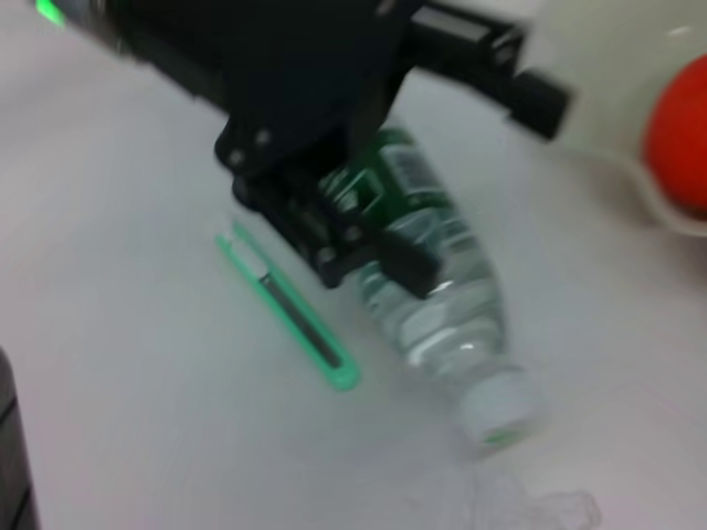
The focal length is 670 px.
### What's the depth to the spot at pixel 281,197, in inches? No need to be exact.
I'd estimate 7 inches.

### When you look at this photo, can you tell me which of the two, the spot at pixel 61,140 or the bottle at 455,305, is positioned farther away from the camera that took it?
That's the spot at pixel 61,140.

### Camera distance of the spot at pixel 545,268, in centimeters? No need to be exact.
Maybe 34 centimeters.

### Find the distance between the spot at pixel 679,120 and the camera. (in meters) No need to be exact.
I'd estimate 0.31 meters.

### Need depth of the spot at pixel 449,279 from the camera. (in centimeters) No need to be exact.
Around 28 centimeters.

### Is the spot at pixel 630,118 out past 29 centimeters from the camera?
Yes.

